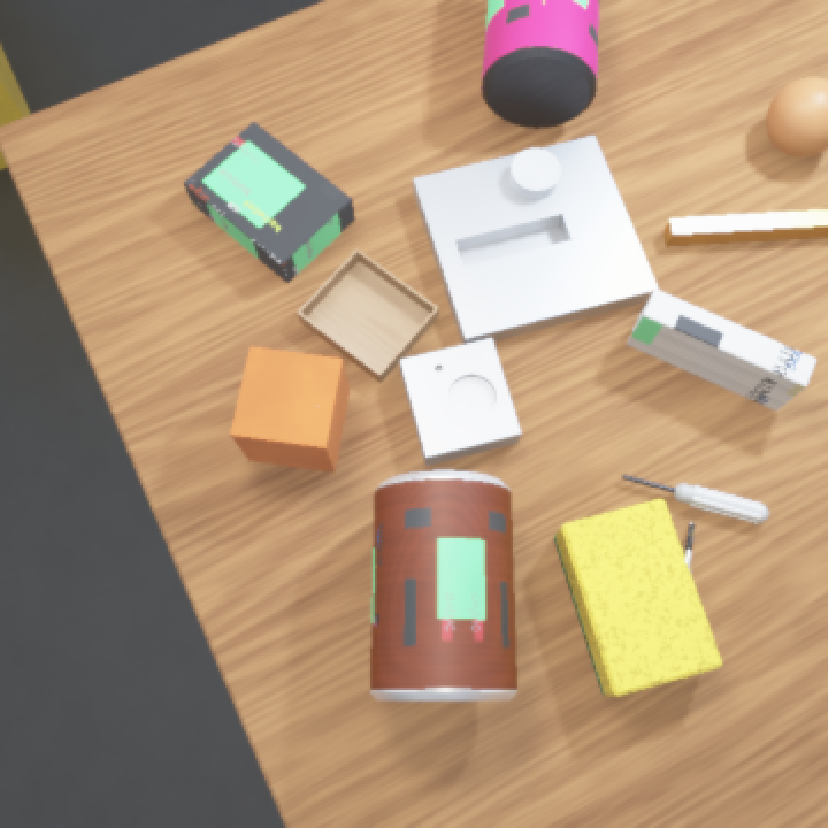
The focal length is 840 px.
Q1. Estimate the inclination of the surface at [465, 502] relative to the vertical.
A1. Approximately 73°

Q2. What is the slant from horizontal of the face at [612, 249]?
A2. Approximately 0°

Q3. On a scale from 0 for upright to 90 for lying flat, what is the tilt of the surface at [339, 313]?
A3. Approximately 90°

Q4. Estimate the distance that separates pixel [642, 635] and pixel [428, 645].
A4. Approximately 12 centimetres

